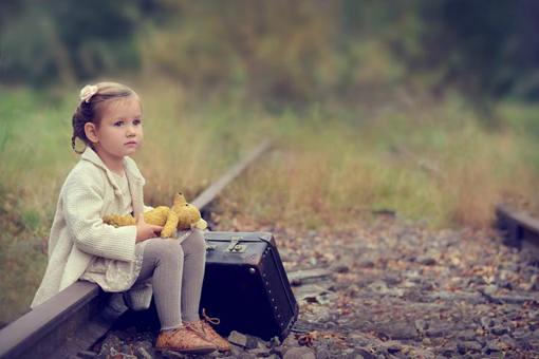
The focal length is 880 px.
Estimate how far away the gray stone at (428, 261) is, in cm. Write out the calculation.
Opposite edges: (417, 261), (437, 261)
Real size ≈ 13.8 cm
Size in pixels = 437 − 417 = 20 px
Depth = focal length × real size ÷ size in pixels = 880 × 13.8 ÷ 20 = 607.2 cm
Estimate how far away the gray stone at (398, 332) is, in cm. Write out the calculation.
Opposite edges: (378, 332), (417, 331)
Real size ≈ 19.5 cm
Size in pixels = √((417 − 378)² + (332 − 331)²) = 39 px
Depth = focal length × real size ÷ size in pixels = 880 × 19.5 ÷ 39 = 440.0 cm
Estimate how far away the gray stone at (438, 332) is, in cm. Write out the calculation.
Opposite edges: (422, 333), (451, 330)
Real size ≈ 14.6 cm
Size in pixels = √((451 − 422)² + (333 − 330)²) = 29 px
Depth = focal length × real size ÷ size in pixels = 880 × 14.6 ÷ 29 = 443.0 cm
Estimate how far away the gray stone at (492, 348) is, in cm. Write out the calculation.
Opposite edges: (482, 349), (500, 349)
Real size ≈ 8.3 cm
Size in pixels = 500 − 482 = 18 px
Depth = focal length × real size ÷ size in pixels = 880 × 8.3 ÷ 18 = 405.8 cm
